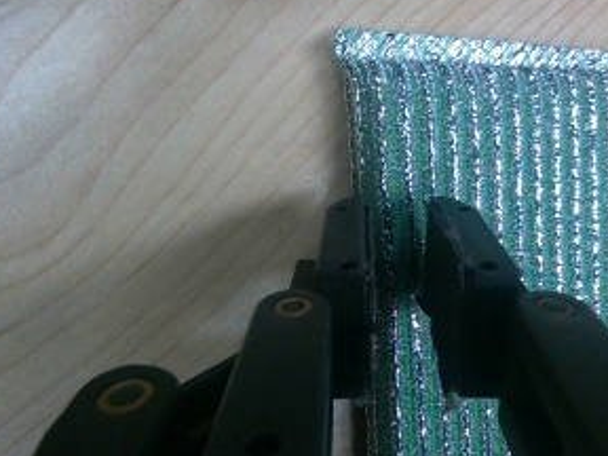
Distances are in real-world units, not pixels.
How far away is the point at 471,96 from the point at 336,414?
0.265 ft

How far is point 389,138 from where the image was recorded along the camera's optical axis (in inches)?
3.95

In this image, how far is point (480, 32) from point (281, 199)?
0.241 feet

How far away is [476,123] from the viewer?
0.106 m

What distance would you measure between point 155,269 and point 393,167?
58 millimetres

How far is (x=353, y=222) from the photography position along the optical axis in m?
0.088

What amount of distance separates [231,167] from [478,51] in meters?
0.067

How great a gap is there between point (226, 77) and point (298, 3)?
2.6 cm

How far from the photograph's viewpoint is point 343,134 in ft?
0.354

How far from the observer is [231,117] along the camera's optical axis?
11.0cm

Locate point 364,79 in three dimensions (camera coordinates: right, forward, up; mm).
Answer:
(14, 101, 33)

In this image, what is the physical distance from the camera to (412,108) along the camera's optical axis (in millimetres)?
101

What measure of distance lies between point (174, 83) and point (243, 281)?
0.049 m

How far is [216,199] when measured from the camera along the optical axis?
11.0 cm

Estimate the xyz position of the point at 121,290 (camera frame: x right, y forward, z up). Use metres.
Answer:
(-0.040, 0.106, -0.014)

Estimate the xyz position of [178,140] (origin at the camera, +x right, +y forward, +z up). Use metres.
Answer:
(-0.028, 0.108, 0.020)

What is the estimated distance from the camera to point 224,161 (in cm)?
11.0

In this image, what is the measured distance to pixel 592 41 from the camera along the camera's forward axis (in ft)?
0.442
